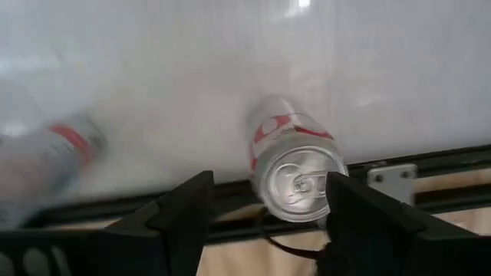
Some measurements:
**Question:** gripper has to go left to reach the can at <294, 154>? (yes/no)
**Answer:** no

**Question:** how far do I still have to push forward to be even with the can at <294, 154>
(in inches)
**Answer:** 1.8

